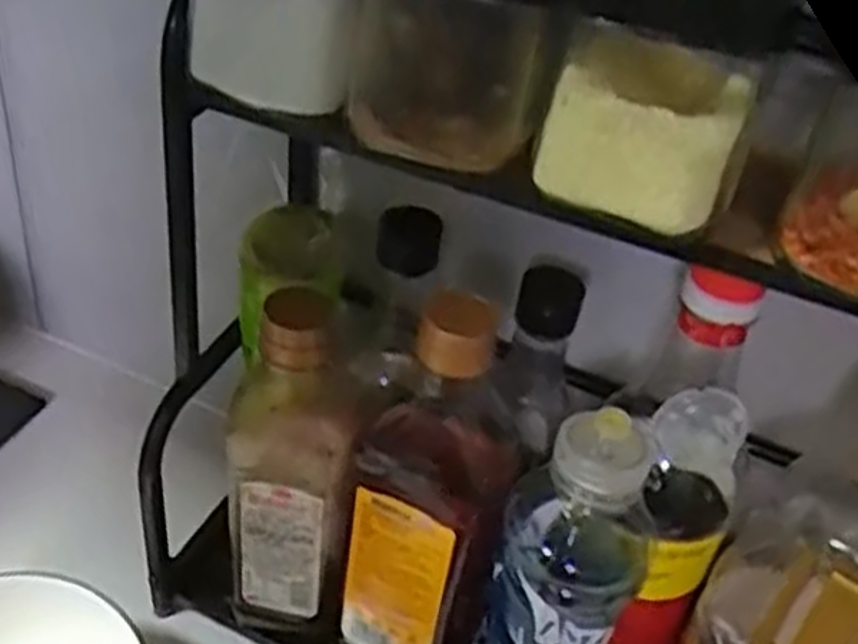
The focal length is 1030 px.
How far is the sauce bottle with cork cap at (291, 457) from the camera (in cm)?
53.5
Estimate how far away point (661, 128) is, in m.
0.348
